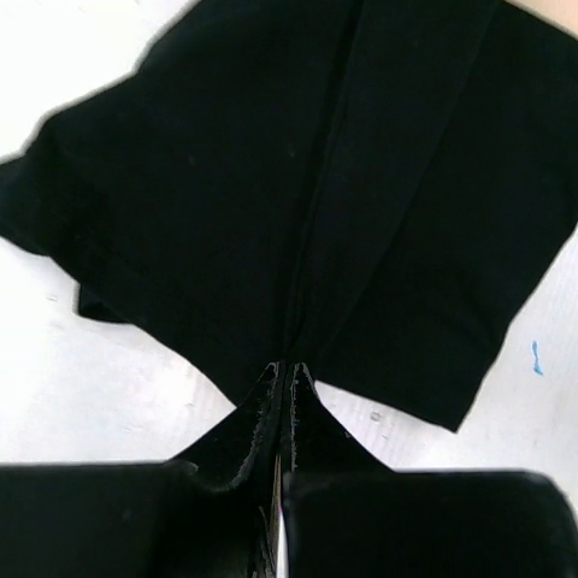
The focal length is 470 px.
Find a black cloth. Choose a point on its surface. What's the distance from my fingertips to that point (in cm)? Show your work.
Where the fingertips would meet: at (290, 370), depth: about 14.8 cm
Black cloth: at (336, 186), depth: about 19.9 cm
Forward = object depth - fingertip depth = 19.9 - 14.8 = 5.1 cm
Right of the fingertips: about 1.7 cm
Down from the fingertips: about -7.0 cm
Total distance = sqrt(forward^2 + right^2 + down^2) = sqrt(5.1^2 + 1.7^2 + (-7.0)^2) = 8.8 cm
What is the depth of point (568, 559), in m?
0.03
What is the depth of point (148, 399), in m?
0.21
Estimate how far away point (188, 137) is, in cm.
19.4
